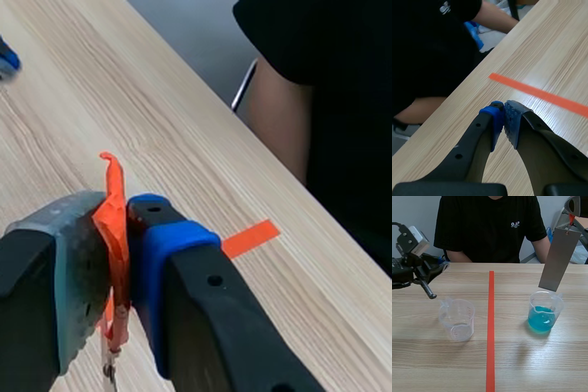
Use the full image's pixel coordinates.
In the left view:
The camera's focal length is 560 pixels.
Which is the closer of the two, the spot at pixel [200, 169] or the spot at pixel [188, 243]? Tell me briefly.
The spot at pixel [188, 243] is closer.
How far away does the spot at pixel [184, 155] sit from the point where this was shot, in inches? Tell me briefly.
23.2 inches or so.
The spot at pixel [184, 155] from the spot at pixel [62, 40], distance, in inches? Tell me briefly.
Somewhere around 8.6 inches.
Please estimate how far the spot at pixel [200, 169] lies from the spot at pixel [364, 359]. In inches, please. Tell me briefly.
I'd say 9.4 inches.
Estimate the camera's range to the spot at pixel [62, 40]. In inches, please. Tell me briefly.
Depth: 26.1 inches.
